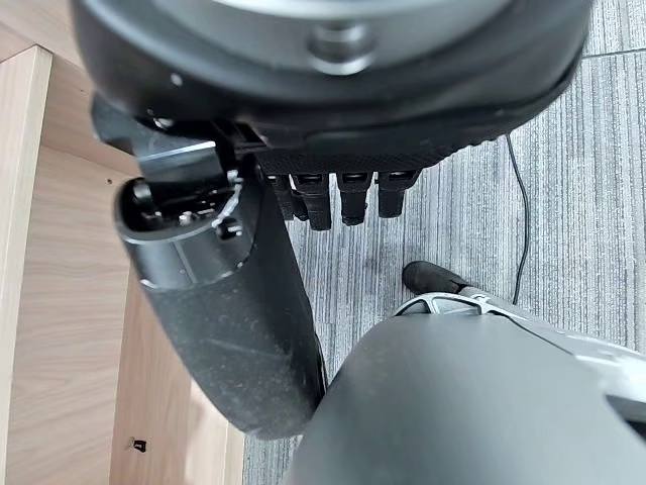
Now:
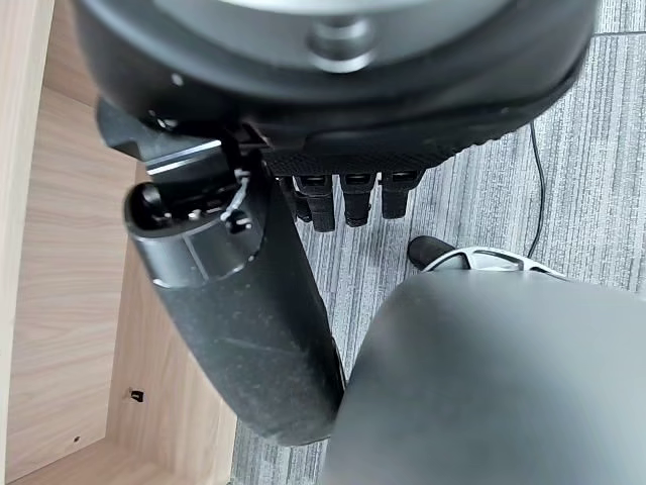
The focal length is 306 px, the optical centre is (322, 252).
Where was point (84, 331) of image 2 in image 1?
[84, 381]
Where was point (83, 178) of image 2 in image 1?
[82, 229]
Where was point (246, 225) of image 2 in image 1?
moved
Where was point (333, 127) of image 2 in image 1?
on the gripper
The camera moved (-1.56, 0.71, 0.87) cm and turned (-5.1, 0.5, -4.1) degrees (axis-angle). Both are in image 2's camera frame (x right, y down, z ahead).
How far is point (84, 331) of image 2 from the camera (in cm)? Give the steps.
Match in image 1: (84, 381)
Lens distortion: small
With the camera's turn undone = (84, 381) rotated by (5.1, -0.5, 4.1) degrees = (80, 334)
Disparity in x = 80 − 84 = -4 px, too small to triangulate
Depth ≈ 56.4 cm
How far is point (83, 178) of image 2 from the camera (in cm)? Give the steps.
Match in image 1: (82, 229)
Lens distortion: small
With the camera's turn undone = (82, 229) rotated by (5.1, -0.5, 4.1) degrees = (78, 183)
Disparity in x = 78 − 83 = -5 px, too small to triangulate
Depth ≈ 53.4 cm
